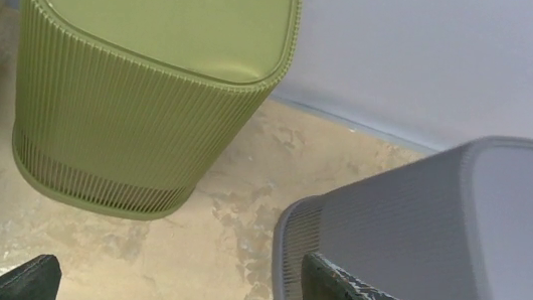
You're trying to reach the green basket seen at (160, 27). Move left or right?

The green basket seen at (160, 27) is positioned to the gripper's left.

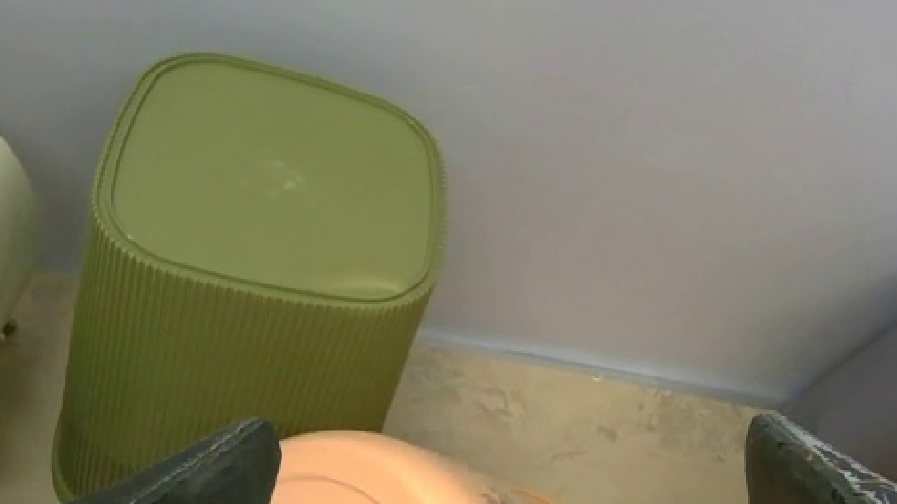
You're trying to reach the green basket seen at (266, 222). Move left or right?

The green basket is positioned to the gripper's left.

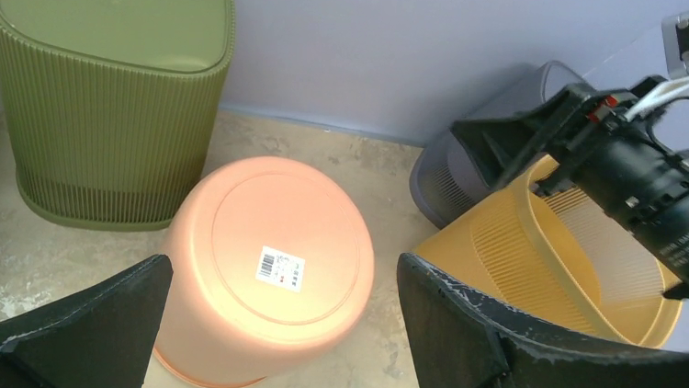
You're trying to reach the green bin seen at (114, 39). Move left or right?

The green bin is positioned to the gripper's left.

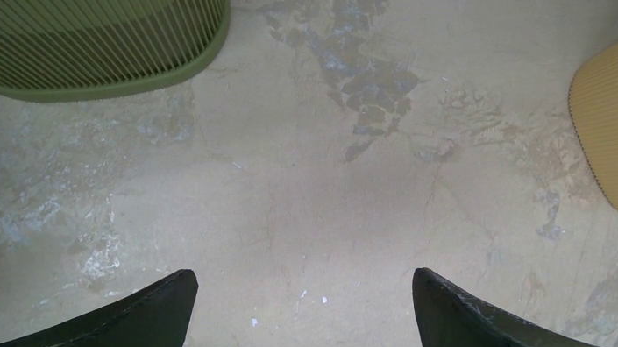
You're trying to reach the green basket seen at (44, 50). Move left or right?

The green basket is positioned to the gripper's left.

